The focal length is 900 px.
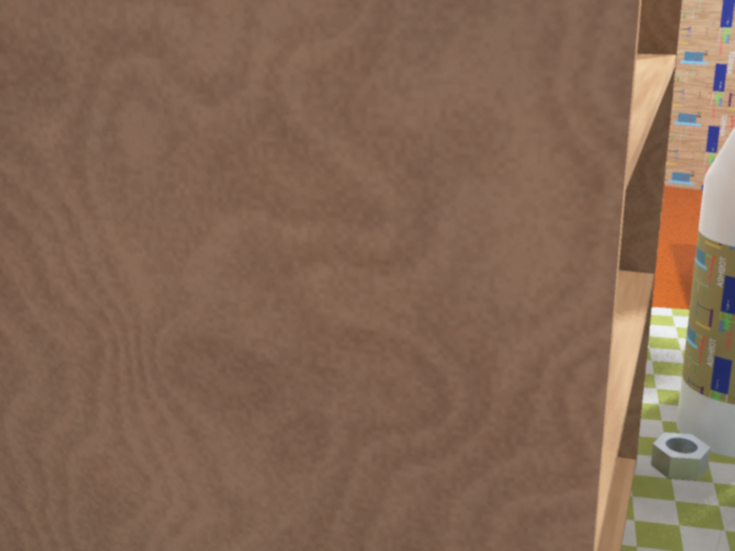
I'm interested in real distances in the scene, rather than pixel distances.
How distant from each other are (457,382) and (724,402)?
39.4 centimetres

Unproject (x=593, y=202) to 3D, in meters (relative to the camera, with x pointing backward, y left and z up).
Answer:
(-0.251, -0.063, 0.020)

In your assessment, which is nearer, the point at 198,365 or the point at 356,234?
the point at 356,234

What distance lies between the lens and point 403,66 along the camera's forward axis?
0.257 metres

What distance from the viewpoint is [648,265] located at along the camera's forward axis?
1.842 feet

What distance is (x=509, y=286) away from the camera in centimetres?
26.8

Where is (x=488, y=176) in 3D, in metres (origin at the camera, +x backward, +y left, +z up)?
(-0.259, -0.035, 0.028)

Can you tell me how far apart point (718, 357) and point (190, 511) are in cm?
40.2

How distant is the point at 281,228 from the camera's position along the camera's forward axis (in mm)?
289

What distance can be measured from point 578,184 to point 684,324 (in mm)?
636

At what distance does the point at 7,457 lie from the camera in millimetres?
370

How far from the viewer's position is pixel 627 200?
21.76 inches

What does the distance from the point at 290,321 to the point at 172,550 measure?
119mm

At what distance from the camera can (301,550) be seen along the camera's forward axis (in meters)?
0.330

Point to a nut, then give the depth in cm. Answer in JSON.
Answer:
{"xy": [680, 456], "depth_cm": 59.0}

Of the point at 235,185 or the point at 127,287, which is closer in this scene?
the point at 235,185

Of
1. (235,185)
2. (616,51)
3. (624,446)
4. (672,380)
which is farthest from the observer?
(672,380)

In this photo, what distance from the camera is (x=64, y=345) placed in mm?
338
